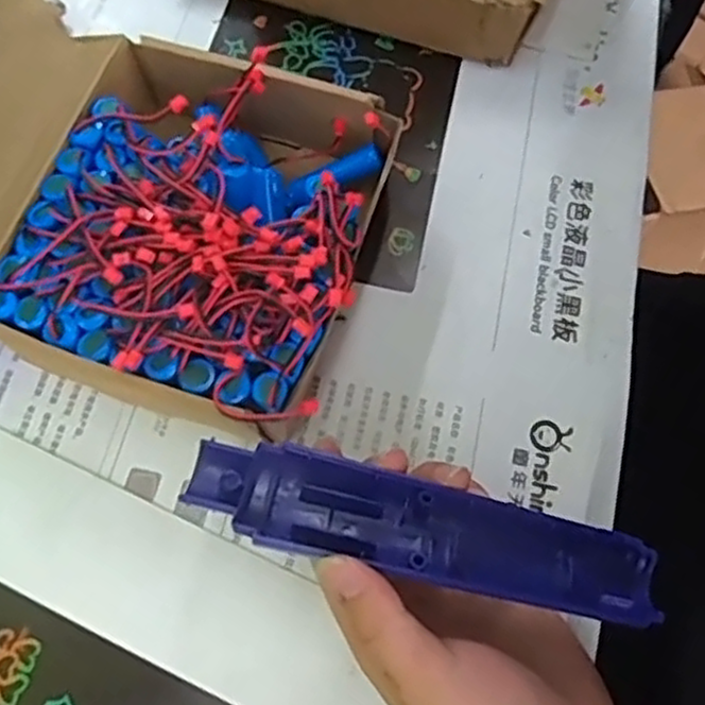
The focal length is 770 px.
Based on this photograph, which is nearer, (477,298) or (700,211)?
(477,298)

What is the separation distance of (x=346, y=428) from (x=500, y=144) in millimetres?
176

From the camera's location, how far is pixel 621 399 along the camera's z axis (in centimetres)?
36.3

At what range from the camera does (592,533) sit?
29.0cm

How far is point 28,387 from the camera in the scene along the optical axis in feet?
1.202

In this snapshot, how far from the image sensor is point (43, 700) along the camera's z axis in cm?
32.3

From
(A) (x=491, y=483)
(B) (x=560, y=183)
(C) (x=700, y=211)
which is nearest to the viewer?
(A) (x=491, y=483)

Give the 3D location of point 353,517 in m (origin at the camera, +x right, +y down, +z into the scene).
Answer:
(0.001, 0.061, 0.297)

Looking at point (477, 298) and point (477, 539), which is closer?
point (477, 539)

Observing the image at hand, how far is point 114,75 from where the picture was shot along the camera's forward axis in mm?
370

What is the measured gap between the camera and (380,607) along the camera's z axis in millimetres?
264

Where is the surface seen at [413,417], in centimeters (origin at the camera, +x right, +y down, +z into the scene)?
(2.9, 2.9, 36.2)

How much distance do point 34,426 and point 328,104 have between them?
203 mm

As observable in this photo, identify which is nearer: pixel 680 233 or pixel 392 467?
pixel 392 467

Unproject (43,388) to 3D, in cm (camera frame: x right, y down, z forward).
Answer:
(-14.4, 1.6, 36.6)

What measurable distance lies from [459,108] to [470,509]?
0.232 m

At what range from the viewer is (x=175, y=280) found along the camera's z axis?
0.320 metres

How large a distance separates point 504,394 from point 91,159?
0.221m

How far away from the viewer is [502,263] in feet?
1.260

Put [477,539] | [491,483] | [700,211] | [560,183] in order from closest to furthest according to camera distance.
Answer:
[477,539] → [491,483] → [560,183] → [700,211]

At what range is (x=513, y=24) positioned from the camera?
0.390m

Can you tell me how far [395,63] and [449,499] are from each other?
10.30 inches

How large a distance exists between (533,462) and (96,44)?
0.966 feet
